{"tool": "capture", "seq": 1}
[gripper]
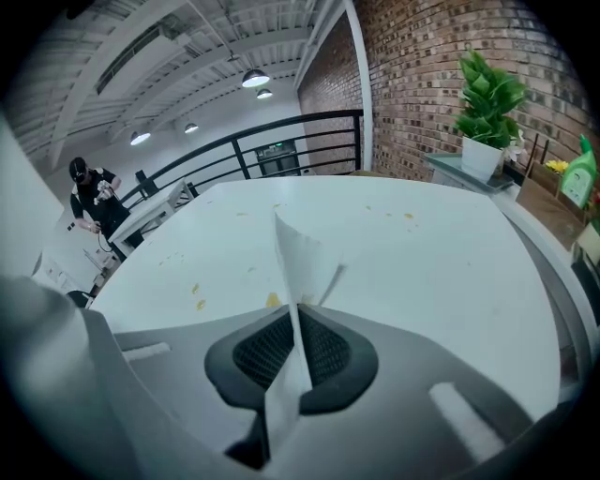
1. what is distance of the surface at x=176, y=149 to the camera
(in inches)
151.3
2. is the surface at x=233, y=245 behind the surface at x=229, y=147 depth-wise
no
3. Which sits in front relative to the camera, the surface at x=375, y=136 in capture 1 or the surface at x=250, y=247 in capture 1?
surface at x=250, y=247 in capture 1
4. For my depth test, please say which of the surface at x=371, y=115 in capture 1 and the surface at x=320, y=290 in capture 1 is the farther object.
surface at x=371, y=115 in capture 1
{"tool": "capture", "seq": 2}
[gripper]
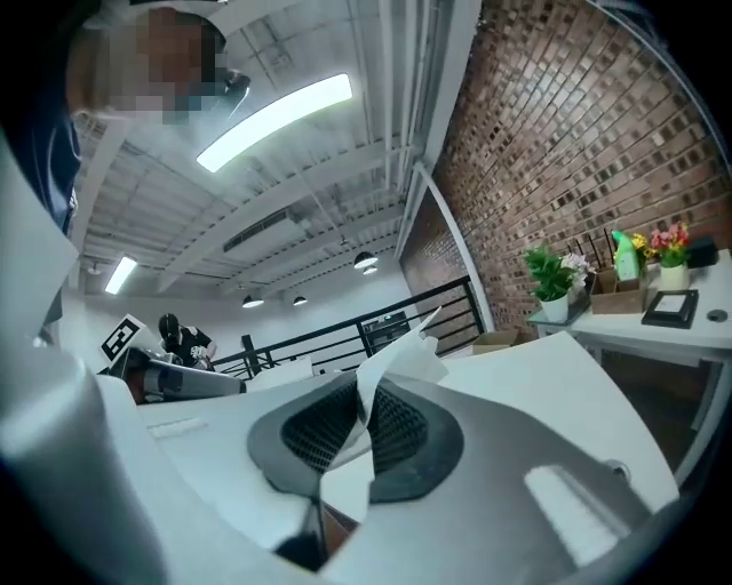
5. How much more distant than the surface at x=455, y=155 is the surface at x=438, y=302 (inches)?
89.8
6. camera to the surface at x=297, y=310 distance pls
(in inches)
196.5
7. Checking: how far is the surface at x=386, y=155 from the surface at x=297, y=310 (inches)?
180.2
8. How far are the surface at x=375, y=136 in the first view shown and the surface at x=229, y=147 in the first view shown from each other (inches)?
185.7
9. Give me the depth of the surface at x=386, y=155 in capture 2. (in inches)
65.5
